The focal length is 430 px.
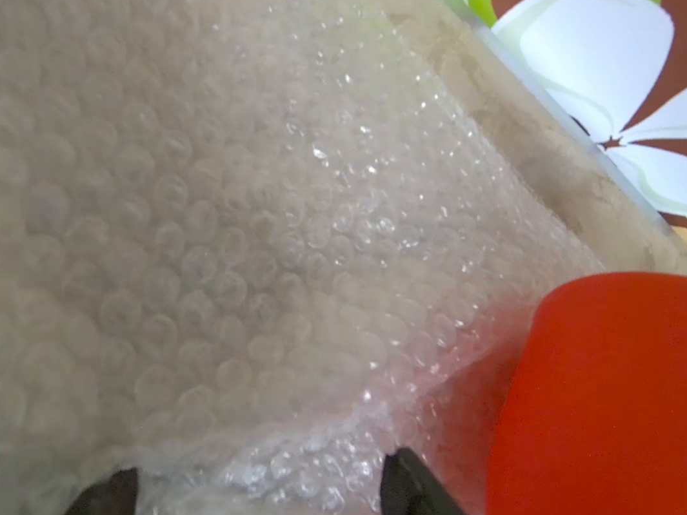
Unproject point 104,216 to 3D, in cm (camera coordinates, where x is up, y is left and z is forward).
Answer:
(0.9, 5.6, 9.4)

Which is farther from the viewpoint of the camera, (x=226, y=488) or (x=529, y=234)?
(x=529, y=234)

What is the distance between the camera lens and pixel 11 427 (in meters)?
0.080

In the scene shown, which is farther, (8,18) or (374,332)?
(374,332)

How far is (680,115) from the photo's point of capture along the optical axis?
0.890 feet

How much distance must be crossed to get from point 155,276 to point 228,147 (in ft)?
0.128

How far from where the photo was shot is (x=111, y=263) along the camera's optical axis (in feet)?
0.308

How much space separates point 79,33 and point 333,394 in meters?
0.114

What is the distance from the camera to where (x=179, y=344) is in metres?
0.103

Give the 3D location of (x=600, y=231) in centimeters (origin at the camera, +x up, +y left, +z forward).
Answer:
(1.3, -12.5, 24.6)

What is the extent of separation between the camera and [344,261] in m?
0.139

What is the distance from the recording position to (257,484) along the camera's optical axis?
4.51 inches

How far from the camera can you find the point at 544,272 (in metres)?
0.210

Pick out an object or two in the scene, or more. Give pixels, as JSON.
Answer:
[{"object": "red bowl", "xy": [685, 451]}]

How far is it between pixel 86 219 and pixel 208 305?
3.6 centimetres

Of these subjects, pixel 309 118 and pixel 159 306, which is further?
pixel 309 118

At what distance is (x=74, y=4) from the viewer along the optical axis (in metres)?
0.091

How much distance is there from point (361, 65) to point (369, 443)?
11.6cm
